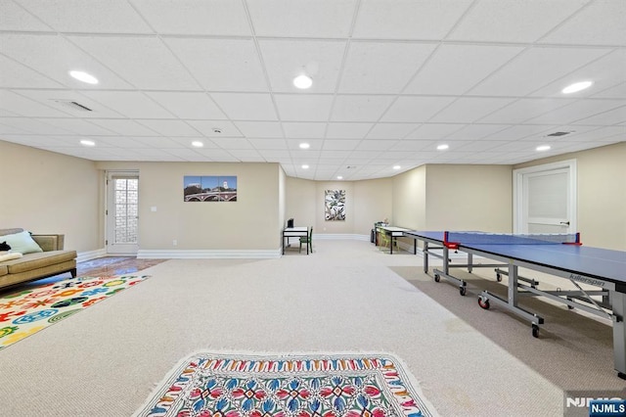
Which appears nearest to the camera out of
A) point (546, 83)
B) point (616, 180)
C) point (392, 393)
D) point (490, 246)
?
point (392, 393)

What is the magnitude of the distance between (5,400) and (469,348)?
143 inches

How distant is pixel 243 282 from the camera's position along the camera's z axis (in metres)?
4.16

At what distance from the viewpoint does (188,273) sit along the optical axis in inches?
185

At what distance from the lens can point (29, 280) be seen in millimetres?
3570

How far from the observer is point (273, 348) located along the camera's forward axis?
7.14 feet

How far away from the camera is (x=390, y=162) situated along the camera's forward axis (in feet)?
20.2

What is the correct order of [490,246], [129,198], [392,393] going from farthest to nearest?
[129,198] > [490,246] > [392,393]

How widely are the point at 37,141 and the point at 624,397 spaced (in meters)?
8.31

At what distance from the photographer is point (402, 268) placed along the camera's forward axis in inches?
205

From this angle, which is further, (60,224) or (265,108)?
(60,224)

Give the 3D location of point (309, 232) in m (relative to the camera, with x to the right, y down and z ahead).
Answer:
(-0.11, 0.75, 7.22)

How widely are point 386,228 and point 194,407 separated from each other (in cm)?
687

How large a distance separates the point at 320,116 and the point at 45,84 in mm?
2915

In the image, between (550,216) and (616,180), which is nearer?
(616,180)

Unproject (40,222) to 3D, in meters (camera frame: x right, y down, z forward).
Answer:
(-5.81, 0.30, 4.93)

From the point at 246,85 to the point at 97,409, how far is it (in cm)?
279

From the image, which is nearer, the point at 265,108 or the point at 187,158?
the point at 265,108

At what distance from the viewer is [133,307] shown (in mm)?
3066

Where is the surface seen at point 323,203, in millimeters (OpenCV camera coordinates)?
(449, -235, 10109)

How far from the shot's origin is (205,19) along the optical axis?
1.53 meters

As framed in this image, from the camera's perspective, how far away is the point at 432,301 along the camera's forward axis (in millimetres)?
3293

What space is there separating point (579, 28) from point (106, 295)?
589 centimetres
